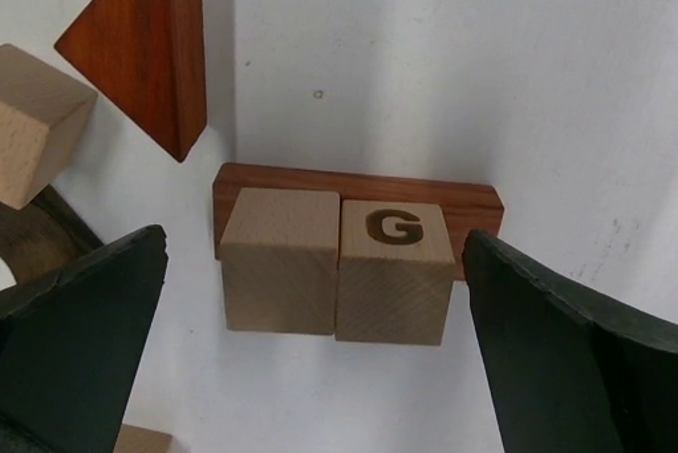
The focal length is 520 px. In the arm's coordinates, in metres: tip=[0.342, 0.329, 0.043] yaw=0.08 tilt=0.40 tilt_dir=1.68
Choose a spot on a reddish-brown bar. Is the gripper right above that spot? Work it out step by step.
Reddish-brown bar: at (354, 182)
Spot straight below the gripper: (313, 238)
Error right in the image ≈ 0.012 m
Error up in the image ≈ 0.007 m
Image right, in the arm's axes = (cos(yaw), sin(yaw)) = (cos(0.08), sin(0.08)) = (0.997, 0.080)
Image up, in the arm's axes = (-sin(yaw), cos(yaw)) = (-0.080, 0.997)
Move = error right · image right + error up · image up = 0.012 · (0.997, 0.080) + 0.007 · (-0.080, 0.997) = (0.011, 0.008) m
Target = tip + move = (0.342, 0.329) + (0.011, 0.008) = (0.353, 0.337) m
Distance to move = √(0.011² + 0.008²) = 0.014 m
Lined up (within 0.02 m)? 0.014 < 0.02, so yes
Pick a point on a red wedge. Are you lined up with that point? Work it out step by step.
Red wedge: at (147, 31)
Spot straight below the gripper: (313, 238)
Error right in the image ≈ -0.037 m
Error up in the image ≈ 0.059 m
Image right, in the arm's axes = (cos(yaw), sin(yaw)) = (cos(0.08), sin(0.08)) = (0.997, 0.080)
Image up, in the arm's axes = (-sin(yaw), cos(yaw)) = (-0.080, 0.997)
Move = error right · image right + error up · image up = -0.037 · (0.997, 0.080) + 0.059 · (-0.080, 0.997) = (-0.042, 0.056) m
Target = tip + move = (0.342, 0.329) + (-0.042, 0.056) = (0.300, 0.385) m
Distance to move = √((-0.042)² + 0.056²) = 0.070 m
Lined up (within 0.02 m)? 0.070 ≥ 0.02, so no
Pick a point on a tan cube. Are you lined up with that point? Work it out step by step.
Tan cube: at (3, 124)
Spot straight below the gripper: (313, 238)
Error right in the image ≈ -0.079 m
Error up in the image ≈ 0.035 m
Image right, in the arm's axes = (cos(yaw), sin(yaw)) = (cos(0.08), sin(0.08)) = (0.997, 0.080)
Image up, in the arm's axes = (-sin(yaw), cos(yaw)) = (-0.080, 0.997)
Move = error right · image right + error up · image up = -0.079 · (0.997, 0.080) + 0.035 · (-0.080, 0.997) = (-0.082, 0.029) m
Target = tip + move = (0.342, 0.329) + (-0.082, 0.029) = (0.260, 0.358) m
Distance to move = √((-0.082)² + 0.029²) = 0.087 m
Lined up (within 0.02 m)? 0.087 ≥ 0.02, so no
